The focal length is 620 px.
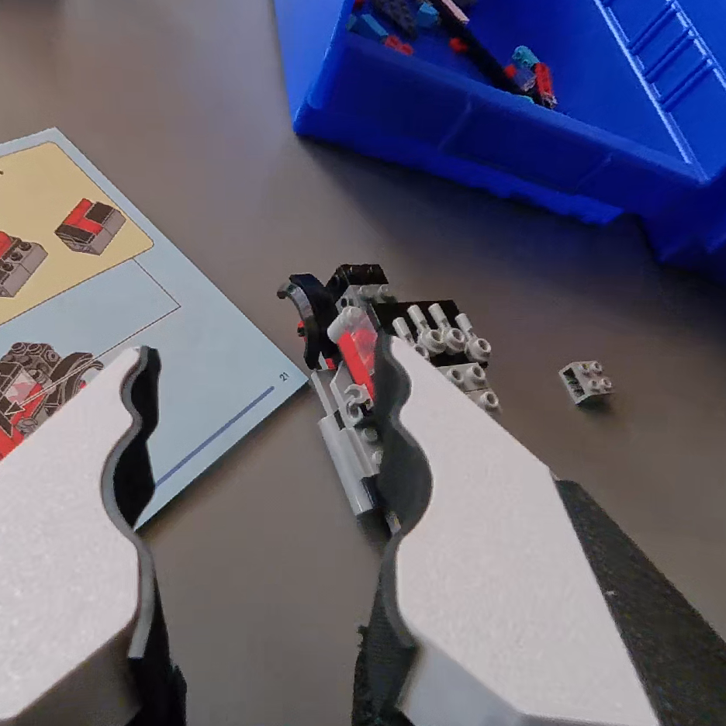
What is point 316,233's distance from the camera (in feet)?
0.83

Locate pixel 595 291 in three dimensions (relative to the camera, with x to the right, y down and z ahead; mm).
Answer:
(112, -33, 340)

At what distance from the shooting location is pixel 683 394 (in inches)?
12.85

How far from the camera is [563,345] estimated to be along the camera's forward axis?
29.8 centimetres

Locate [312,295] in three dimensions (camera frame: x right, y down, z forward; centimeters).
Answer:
(-1.8, -2.0, 20.1)

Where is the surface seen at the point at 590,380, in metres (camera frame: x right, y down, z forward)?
(0.091, 0.010, 0.276)

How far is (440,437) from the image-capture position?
10.4 centimetres

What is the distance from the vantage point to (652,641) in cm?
7.3

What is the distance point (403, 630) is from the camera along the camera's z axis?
0.230ft

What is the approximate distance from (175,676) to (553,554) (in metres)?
0.10

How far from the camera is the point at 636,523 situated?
255 millimetres

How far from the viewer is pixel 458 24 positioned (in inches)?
16.13

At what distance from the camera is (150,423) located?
0.12 metres
